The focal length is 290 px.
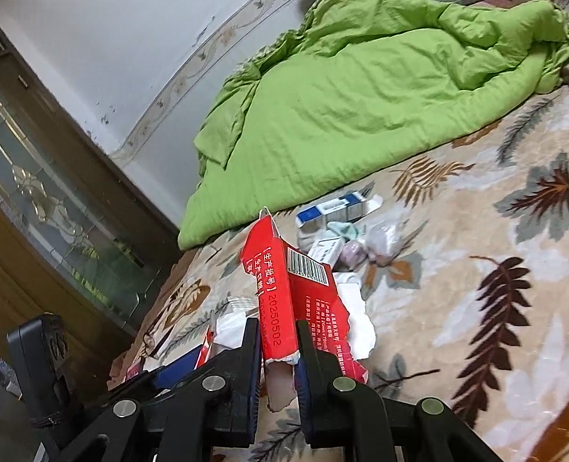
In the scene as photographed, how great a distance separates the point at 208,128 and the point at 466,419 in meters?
0.948

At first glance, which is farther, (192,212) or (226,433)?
(192,212)

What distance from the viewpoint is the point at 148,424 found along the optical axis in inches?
2.29

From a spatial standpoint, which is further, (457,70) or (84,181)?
(84,181)

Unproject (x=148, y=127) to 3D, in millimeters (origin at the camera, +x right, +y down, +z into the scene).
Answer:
(-615, -487, 1167)

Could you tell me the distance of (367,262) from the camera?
390mm

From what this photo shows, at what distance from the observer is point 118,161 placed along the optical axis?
123.0 centimetres

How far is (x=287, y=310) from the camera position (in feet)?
0.352

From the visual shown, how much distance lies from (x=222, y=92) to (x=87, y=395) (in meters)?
1.135

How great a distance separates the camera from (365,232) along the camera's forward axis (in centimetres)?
43.8

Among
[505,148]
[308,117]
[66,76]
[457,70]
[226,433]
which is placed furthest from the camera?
[66,76]

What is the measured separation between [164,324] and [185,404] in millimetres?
674

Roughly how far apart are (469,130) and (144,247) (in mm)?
1296

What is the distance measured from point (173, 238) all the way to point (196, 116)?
606 millimetres

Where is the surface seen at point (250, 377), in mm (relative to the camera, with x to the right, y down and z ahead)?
(-11, 46, 82)

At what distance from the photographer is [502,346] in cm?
17.5

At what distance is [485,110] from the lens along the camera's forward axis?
414 millimetres

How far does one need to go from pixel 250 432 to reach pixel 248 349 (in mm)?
35

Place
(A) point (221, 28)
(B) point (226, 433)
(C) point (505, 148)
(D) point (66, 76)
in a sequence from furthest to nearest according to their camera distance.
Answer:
(D) point (66, 76)
(A) point (221, 28)
(C) point (505, 148)
(B) point (226, 433)

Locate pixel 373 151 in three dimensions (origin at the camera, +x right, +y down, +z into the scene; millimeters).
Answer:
(184, -165, 564)

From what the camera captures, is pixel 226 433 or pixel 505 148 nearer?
pixel 226 433

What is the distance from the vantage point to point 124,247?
1.150 meters

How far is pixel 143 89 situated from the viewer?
1054 millimetres
